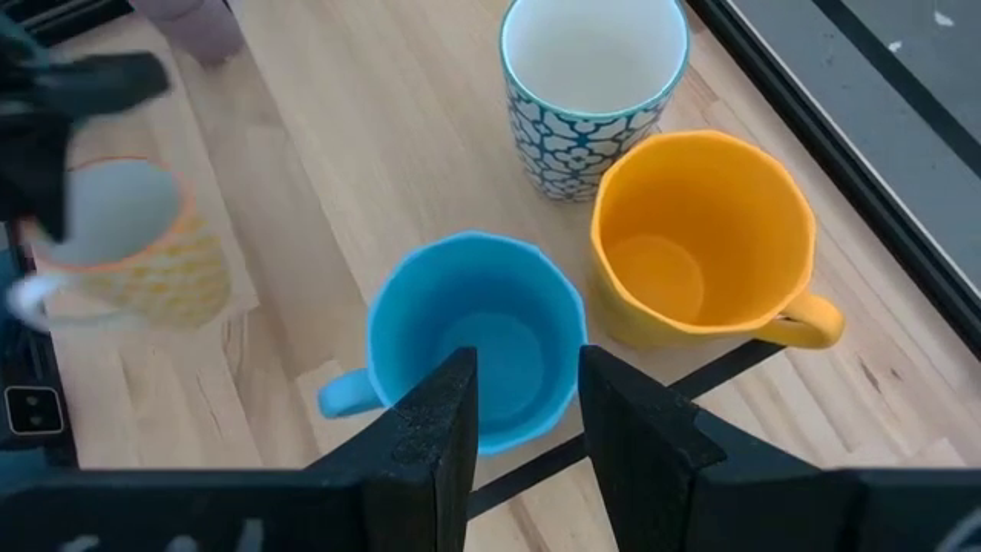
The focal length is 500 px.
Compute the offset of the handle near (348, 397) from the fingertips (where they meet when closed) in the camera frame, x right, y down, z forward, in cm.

-6.6, 2.8, 9.4

